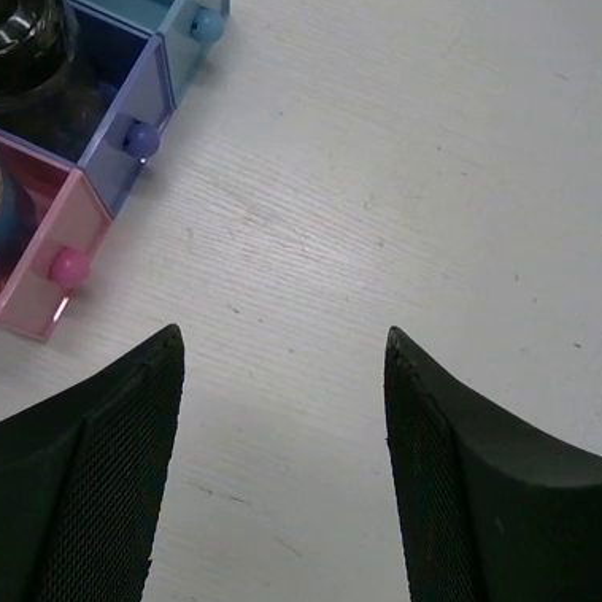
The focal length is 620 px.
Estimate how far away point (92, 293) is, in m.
0.335
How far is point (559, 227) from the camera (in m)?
0.374
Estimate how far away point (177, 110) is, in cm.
36.3
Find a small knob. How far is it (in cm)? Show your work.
Pixel: (70, 264)
Edges: (57, 283), (81, 253)
Size in pixels = √((81 - 57)² + (283 - 253)²) = 38 px
Real size ≈ 1.8 cm
Depth = focal length × real size / size in pixels = 620 × 1.8 / 38 = 29.4 cm
